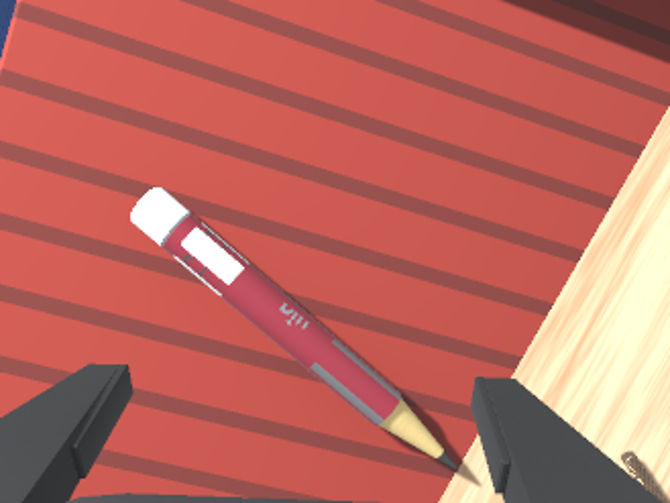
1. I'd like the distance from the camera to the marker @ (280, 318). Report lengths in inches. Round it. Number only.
7
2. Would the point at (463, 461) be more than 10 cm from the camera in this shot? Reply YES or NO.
YES
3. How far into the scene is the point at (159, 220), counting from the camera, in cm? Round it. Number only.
18
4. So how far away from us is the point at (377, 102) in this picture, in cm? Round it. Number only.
21
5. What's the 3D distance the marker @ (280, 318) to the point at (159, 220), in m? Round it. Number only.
0.04
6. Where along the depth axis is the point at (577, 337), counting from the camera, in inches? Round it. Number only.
8
